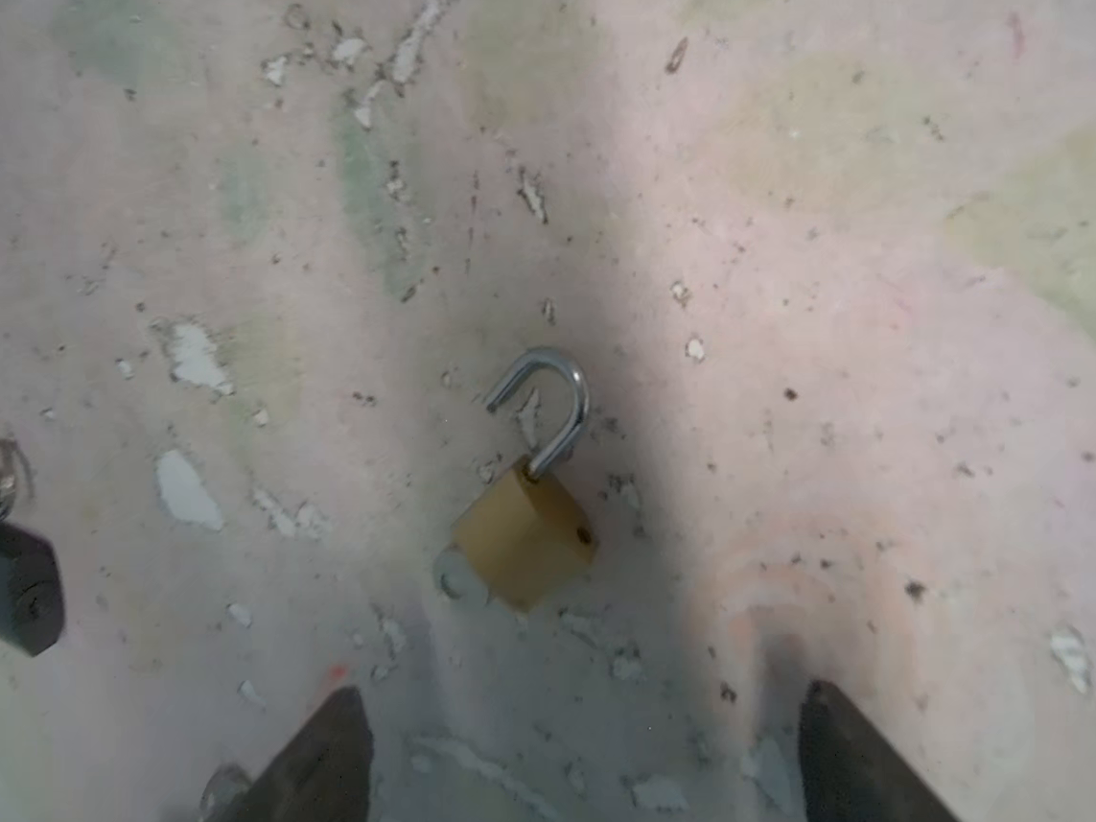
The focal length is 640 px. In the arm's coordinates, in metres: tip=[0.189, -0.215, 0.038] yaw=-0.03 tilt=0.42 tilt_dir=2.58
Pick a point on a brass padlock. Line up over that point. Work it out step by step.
Brass padlock: pixel (524, 538)
Going straight down, the gripper lands at: (632, 591)
Offset right in the picture ≈ -0.017 m
Offset up in the picture ≈ 0.012 m
Picture right, in the arm's axes = (cos(yaw), sin(yaw)) = (cos(-0.03), sin(-0.03)) = (1.000, -0.030)
Picture up, in the arm's axes = (-sin(yaw), cos(yaw)) = (0.030, 1.000)
Move = offset right × picture right + offset up × picture up = -0.017 × (1.000, -0.030) + 0.012 × (0.030, 1.000) = (-0.017, 0.013) m
Target = tip + move = (0.189, -0.215) + (-0.017, 0.013) = (0.172, -0.202) m
Distance to move = √((-0.017)² + 0.013²) = 0.021 m
Lined up before the move (within 0.02 m)? 0.021 ≥ 0.02, so no
